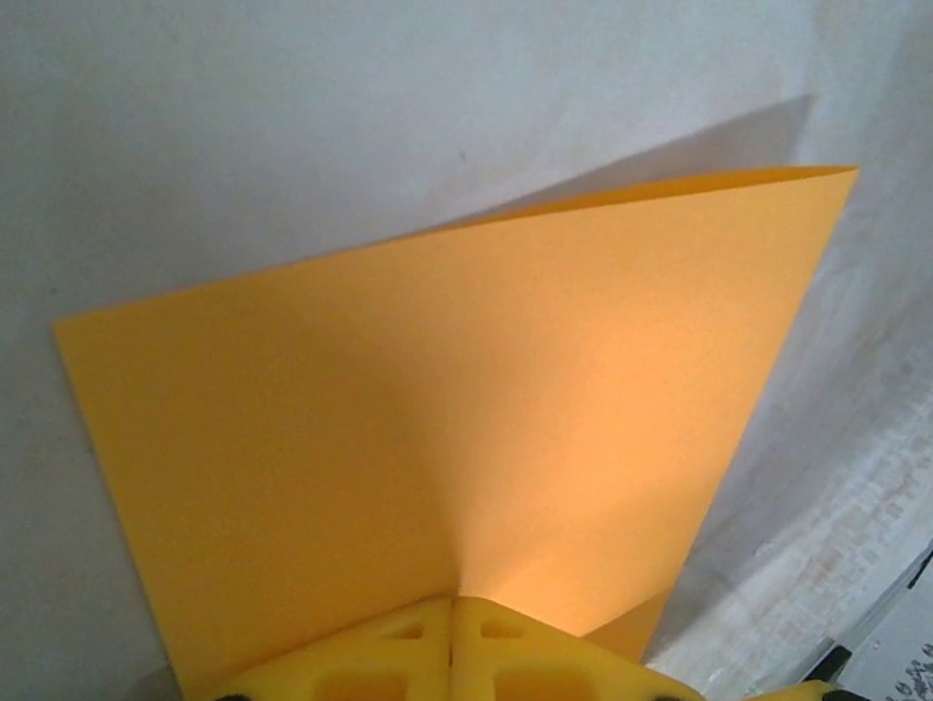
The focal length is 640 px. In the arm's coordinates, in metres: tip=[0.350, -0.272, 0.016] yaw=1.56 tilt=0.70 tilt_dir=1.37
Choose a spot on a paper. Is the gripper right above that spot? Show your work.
Paper: at (496, 410)
Where the gripper would land: (445, 624)
Offset right in the image ≈ 0.006 m
Offset up in the image ≈ 0.037 m
Image right, in the arm's axes = (cos(yaw), sin(yaw)) = (cos(1.56), sin(1.56)) = (0.011, 1.000)
Image up, in the arm's axes = (-sin(yaw), cos(yaw)) = (-1.000, 0.011)
Move = offset right · image right + offset up · image up = 0.006 · (0.011, 1.000) + 0.037 · (-1.000, 0.011) = (-0.037, 0.006) m
Goal = tip + move = (0.350, -0.272) + (-0.037, 0.006) = (0.313, -0.266) m
Length of the move = √((-0.037)² + 0.006²) = 0.037 m
Lined up (within 0.02 m)? 0.037 ≥ 0.02, so no
